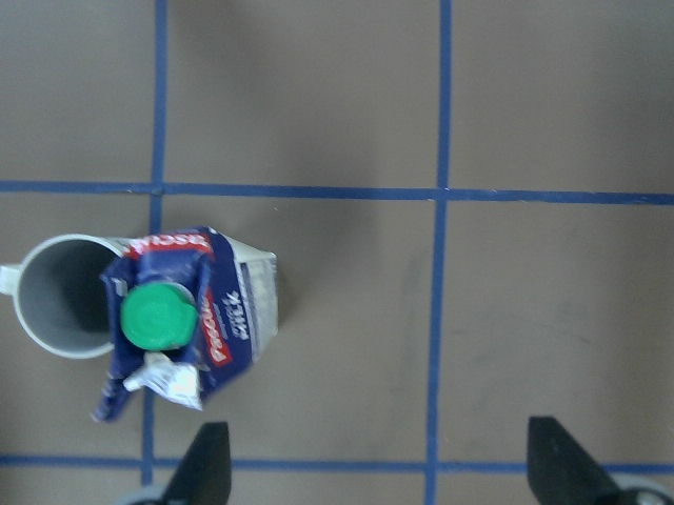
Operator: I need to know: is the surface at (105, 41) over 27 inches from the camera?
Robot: no
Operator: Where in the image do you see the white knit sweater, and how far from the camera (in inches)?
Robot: no white knit sweater visible
